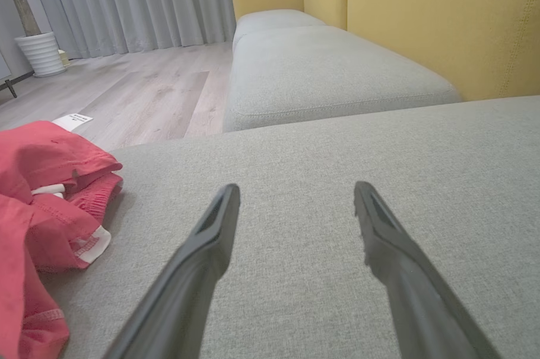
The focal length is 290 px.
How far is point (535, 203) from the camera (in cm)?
25.5
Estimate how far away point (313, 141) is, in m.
0.39
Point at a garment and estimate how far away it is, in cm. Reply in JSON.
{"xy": [0, 231], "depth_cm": 17.6}
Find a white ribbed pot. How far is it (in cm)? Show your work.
Position in the image: (37, 46)
Edges: (27, 59), (57, 49)
Apparent size = √((57 - 27)² + (59 - 49)²) = 32 px
Actual size ≈ 27.5 cm
Depth = focal length · actual size / apparent size = 290 · 27.5 / 32 = 249.2 cm
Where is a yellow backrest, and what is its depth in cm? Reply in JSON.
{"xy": [507, 12], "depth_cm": 57.5}
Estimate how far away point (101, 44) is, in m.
3.37
